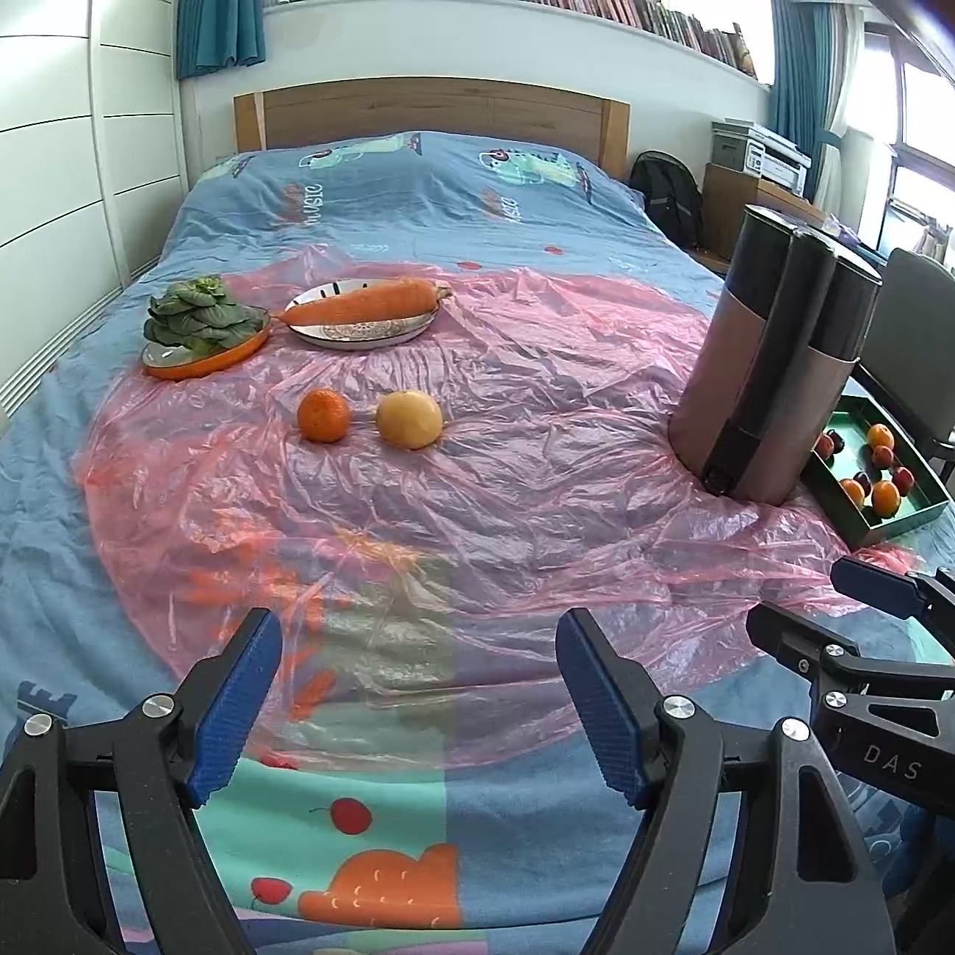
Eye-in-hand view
Is the pale yellow round fruit near <410, 419> less than 10 centimetres in width? Return a boolean. True
From the carrot near <402, 296>, in which camera directions and by how much does the pale yellow round fruit near <410, 419> lie? Left/right, up/down, forward/back please. Right: 1.1 centimetres, then down: 17.7 centimetres, then back: 15.1 centimetres
